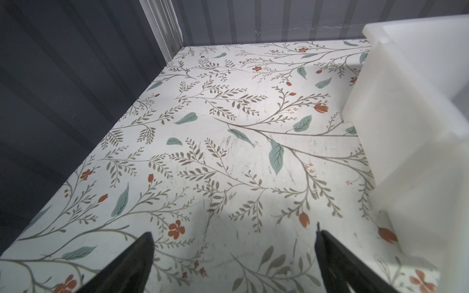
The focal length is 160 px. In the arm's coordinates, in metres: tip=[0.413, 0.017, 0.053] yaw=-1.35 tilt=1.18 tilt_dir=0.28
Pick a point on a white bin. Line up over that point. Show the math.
White bin: at (406, 127)
Where the gripper would land: (240, 255)
Gap right in the image ≈ 0.113 m
Gap up in the image ≈ 0.052 m
Image right, in the arm's axes = (cos(yaw), sin(yaw)) = (cos(-1.35), sin(-1.35)) = (0.219, -0.976)
Image up, in the arm's axes = (-sin(yaw), cos(yaw)) = (0.976, 0.219)
Move = gap right × image right + gap up × image up = 0.113 × (0.219, -0.976) + 0.052 × (0.976, 0.219) = (0.075, -0.099) m
Target = tip + move = (0.413, 0.017) + (0.075, -0.099) = (0.488, -0.082) m
Distance to move = √(0.075² + (-0.099)²) = 0.124 m
Lined up before the move (within 0.02 m)? 0.124 ≥ 0.02, so no
